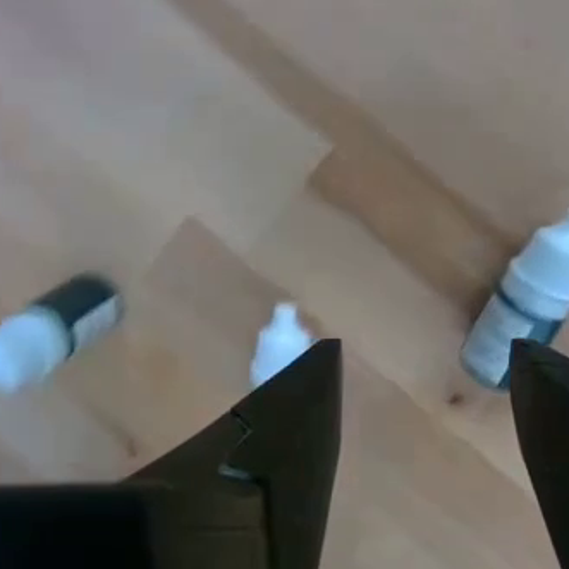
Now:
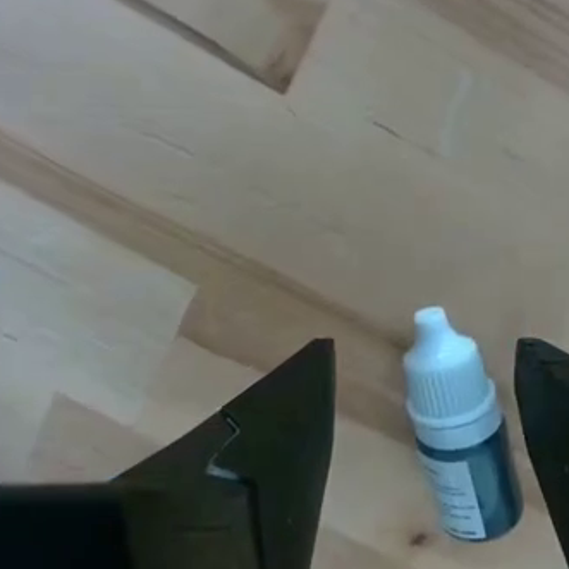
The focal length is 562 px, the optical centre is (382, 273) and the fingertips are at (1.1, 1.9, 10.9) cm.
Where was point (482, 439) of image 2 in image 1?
[557, 318]
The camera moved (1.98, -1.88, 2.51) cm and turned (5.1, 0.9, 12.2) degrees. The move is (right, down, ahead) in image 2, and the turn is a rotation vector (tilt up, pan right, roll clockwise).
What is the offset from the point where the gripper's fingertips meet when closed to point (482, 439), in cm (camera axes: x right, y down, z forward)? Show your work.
Match in image 1: (557, 318)
Lens distortion: small
Corrected for the turn = (557, 318) rotated by (-5.1, -0.9, -12.2) degrees = (560, 331)
Parallax in y = 331 - 439 = -108 px
Pixels from centre = 331 - 273 = 58 px
Depth = (focal length * move down - pixels from centre * move ahead) / parallax = (562 * (-1.88) - 58 * 2.51) / (-108) = (-1056.56 - 145.58) / (-108) = -1202.14 / (-108) = 11.1 cm
Right of the camera = (x - centre x) * depth / focal length = (482 - 382) * 11.1 / 562 = 2.0 cm
Down from the camera = (y - centre y) * depth / focal length = (439 - 273) * 11.1 / 562 = 3.3 cm
From the fingertips = (right, down, depth) - fingertips = (2.0, 3.3, 11.1) - (1.1, 1.9, 10.9) = (0.9, 1.4, 0.2) cm
Between the fingers? maybe
